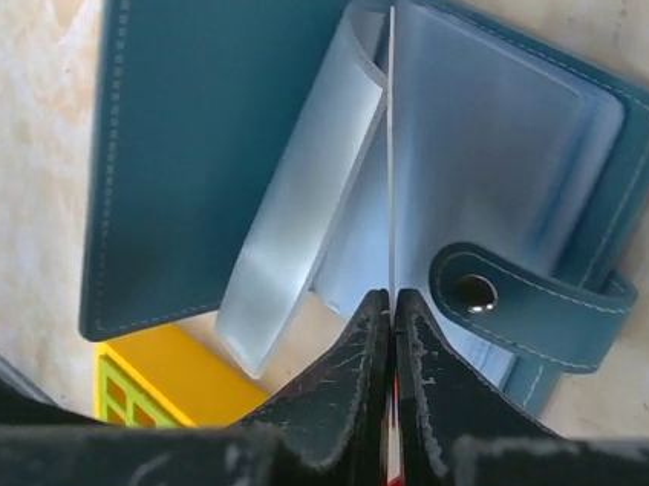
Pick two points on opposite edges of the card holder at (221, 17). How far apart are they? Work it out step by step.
True size ≈ 12.2 cm
Edge pixels: (95, 133), (634, 222)
Size in the image = √((634 − 95)² + (222 − 133)²) = 546 px
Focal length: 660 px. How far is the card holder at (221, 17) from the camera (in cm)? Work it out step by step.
Depth = focal length × true size ÷ size in the image = 660 × 12.2 ÷ 546 = 14.7 cm
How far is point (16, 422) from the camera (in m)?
0.12
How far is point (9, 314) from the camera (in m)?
0.44
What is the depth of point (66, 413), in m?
0.13
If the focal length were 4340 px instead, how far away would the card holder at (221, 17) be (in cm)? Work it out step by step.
Depth = focal length × true size ÷ size in the image = 4340 × 12.2 ÷ 546 = 97.0 cm
